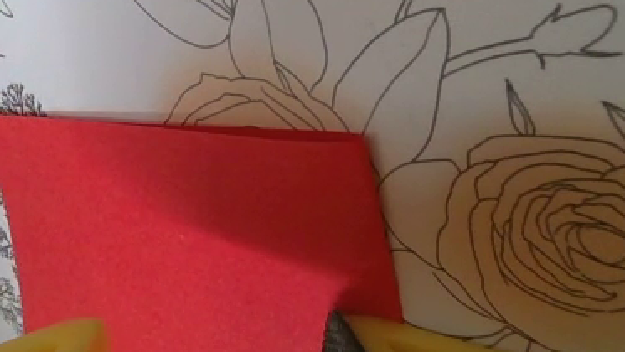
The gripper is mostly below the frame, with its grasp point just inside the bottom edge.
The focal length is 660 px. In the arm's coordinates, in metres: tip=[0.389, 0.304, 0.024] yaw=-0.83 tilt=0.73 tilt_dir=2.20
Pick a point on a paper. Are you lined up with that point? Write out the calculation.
Paper: at (196, 230)
Where the gripper would land if it went straight down: (266, 309)
Offset right in the image ≈ -0.014 m
Offset up in the image ≈ 0.009 m
Image right, in the arm's axes = (cos(yaw), sin(yaw)) = (cos(-0.83), sin(-0.83)) = (0.675, -0.738)
Image up, in the arm's axes = (-sin(yaw), cos(yaw)) = (0.738, 0.675)
Move = offset right × image right + offset up × image up = -0.014 × (0.675, -0.738) + 0.009 × (0.738, 0.675) = (-0.003, 0.016) m
Goal = tip + move = (0.389, 0.304) + (-0.003, 0.016) = (0.386, 0.320) m
Length of the move = √((-0.003)² + 0.016²) = 0.016 m
Lined up (within 0.02 m)? 0.016 < 0.02, so yes
